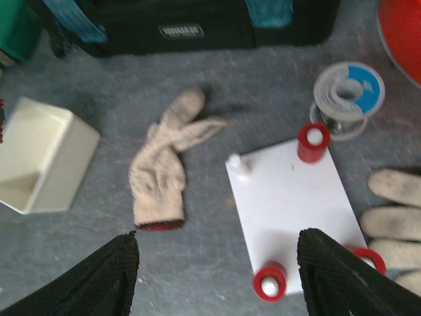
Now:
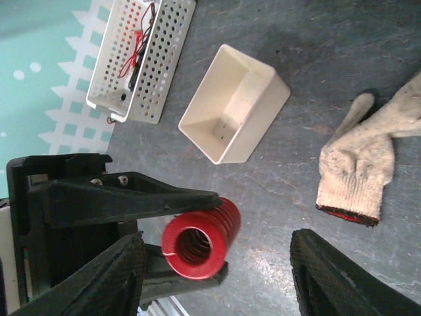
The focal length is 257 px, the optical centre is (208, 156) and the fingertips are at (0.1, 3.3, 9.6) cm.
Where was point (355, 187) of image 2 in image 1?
[161, 198]
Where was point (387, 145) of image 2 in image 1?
[172, 157]
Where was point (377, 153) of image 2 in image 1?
[167, 164]
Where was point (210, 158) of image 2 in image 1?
[16, 209]
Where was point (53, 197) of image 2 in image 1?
out of view
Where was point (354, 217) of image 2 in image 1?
[167, 224]
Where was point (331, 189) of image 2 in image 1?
[143, 206]
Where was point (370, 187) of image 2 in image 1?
[171, 194]
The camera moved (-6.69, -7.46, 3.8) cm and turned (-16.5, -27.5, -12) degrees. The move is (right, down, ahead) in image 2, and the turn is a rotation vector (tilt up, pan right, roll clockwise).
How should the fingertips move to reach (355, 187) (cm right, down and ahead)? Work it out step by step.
Same point in image 1: (161, 198)
Lens distortion: small
Without the rotation = (161, 198) rotated by (16.5, 27.5, 12) degrees = (287, 125)
Shift in x = 287 - 355 = -68 px
Pixels from centre = 287 - 208 = 79 px
Depth = (focal length * move right - pixels from centre * move ahead) / shift = (257 * (-6.69) - 79 * 3.8) / (-68) = (-1719.33 - 300.2) / (-68) = -2019.53 / (-68) = 29.7 cm
Right of the camera ≈ 17.2 cm
Down from the camera ≈ 3.6 cm
From the fingertips = (right, down, depth) - fingertips = (17.2, 3.6, 29.7) - (0.1, 3.3, 9.6) = (17.1, 0.3, 20.1) cm
Between the fingers? no
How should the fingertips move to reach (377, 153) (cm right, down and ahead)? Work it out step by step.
Same point in image 1: (167, 164)
Lens distortion: small
Without the rotation = (167, 164) rotated by (16.5, 27.5, 12) degrees = (302, 91)
Shift in x = 302 - 377 = -75 px
Pixels from centre = 302 - 208 = 94 px
Depth = (focal length * move right - pixels from centre * move ahead) / shift = (257 * (-6.69) - 94 * 3.8) / (-75) = (-1719.33 - 357.2) / (-75) = -2076.53 / (-75) = 27.7 cm
Right of the camera ≈ 18.4 cm
Down from the camera ≈ -0.4 cm
From the fingertips = (right, down, depth) - fingertips = (18.4, -0.4, 27.7) - (0.1, 3.3, 9.6) = (18.3, -3.7, 18.1) cm
Between the fingers? no
